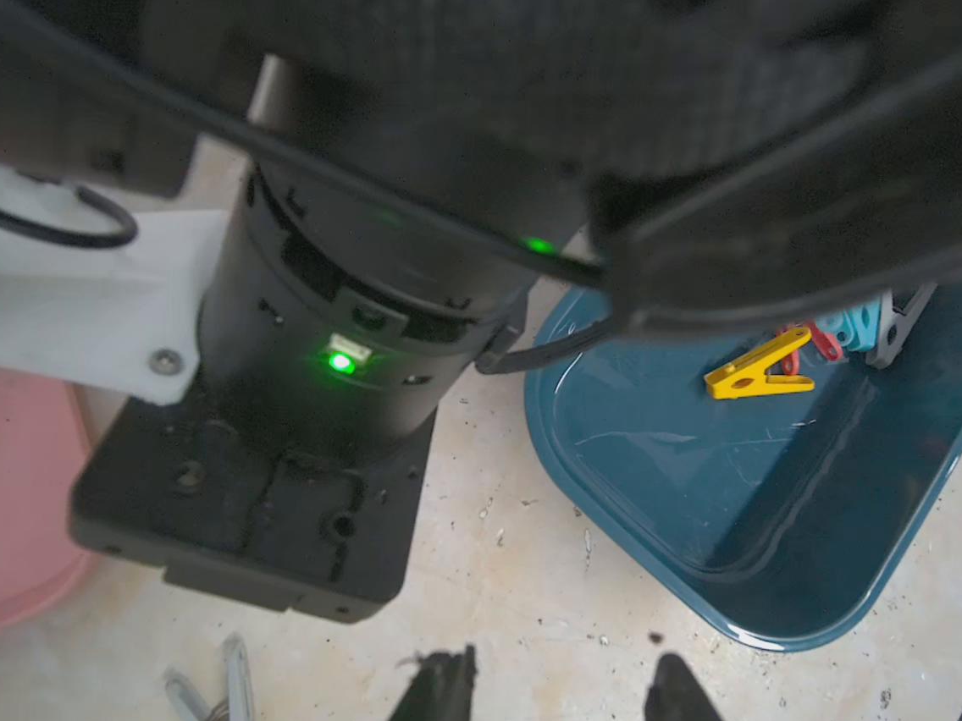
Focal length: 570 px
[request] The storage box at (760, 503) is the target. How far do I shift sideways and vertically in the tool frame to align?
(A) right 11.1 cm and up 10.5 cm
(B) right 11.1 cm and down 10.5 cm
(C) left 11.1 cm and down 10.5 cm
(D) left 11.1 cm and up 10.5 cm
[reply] (B) right 11.1 cm and down 10.5 cm
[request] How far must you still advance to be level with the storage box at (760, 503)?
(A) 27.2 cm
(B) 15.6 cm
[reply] (B) 15.6 cm
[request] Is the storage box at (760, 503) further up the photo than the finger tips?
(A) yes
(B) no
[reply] (A) yes
